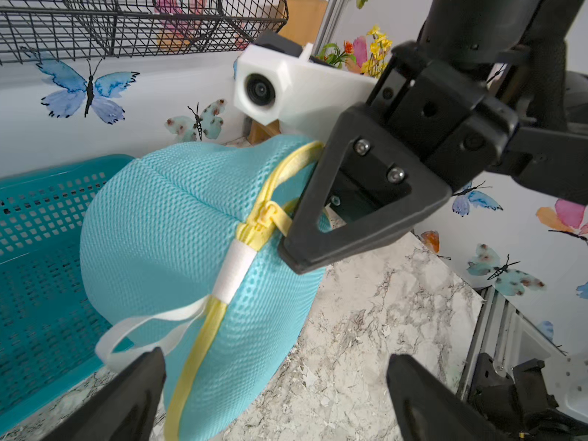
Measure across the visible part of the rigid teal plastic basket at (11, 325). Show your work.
Physical size: about 27.1 cm
Opposite edges: (25, 174), (25, 417)
Apparent size = 417 - 174 = 243 px
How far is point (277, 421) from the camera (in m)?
0.351
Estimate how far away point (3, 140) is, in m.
0.349
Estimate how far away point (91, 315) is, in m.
0.349
